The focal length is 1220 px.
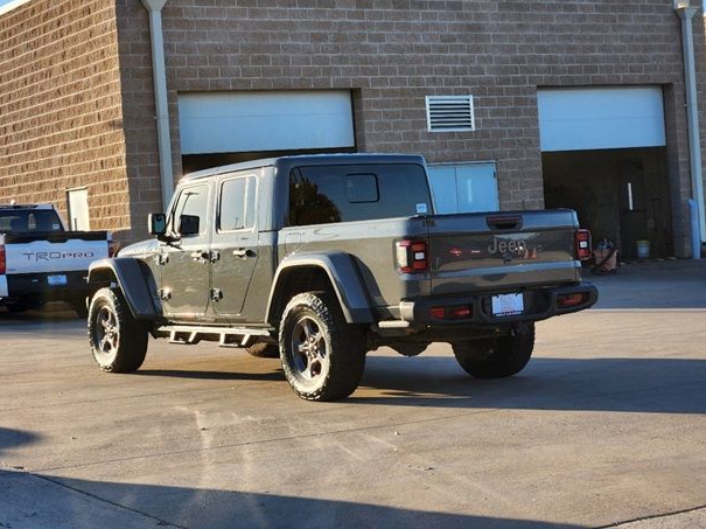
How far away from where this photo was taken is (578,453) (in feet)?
24.9

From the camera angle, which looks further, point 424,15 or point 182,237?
point 424,15

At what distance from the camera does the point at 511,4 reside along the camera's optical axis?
2721 centimetres

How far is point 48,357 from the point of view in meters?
14.3

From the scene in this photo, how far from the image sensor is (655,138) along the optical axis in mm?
29455

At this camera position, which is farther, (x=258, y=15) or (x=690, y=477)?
(x=258, y=15)

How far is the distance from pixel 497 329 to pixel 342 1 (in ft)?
54.4

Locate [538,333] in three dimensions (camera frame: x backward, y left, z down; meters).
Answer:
(-14.80, -2.24, 0.83)

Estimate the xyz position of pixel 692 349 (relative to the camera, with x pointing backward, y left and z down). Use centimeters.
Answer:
(-1232, -341, 86)

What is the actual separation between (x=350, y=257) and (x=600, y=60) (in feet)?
65.5

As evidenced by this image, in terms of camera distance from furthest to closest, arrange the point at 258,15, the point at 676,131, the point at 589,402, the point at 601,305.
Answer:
the point at 676,131 → the point at 258,15 → the point at 601,305 → the point at 589,402

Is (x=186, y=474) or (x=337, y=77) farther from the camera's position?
(x=337, y=77)

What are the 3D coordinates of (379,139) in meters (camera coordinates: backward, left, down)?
(-25.58, -0.56, -2.61)

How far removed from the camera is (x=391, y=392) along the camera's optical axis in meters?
10.5

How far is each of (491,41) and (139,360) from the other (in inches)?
645

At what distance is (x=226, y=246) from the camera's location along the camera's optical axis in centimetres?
1107

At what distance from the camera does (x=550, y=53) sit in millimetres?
27627

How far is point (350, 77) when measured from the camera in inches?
996

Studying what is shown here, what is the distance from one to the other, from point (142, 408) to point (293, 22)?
623 inches

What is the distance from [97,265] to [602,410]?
237 inches

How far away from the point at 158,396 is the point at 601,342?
17.1 feet

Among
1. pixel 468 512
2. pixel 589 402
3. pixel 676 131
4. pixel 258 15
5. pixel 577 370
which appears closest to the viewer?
pixel 468 512

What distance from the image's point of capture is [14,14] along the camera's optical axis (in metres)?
27.1
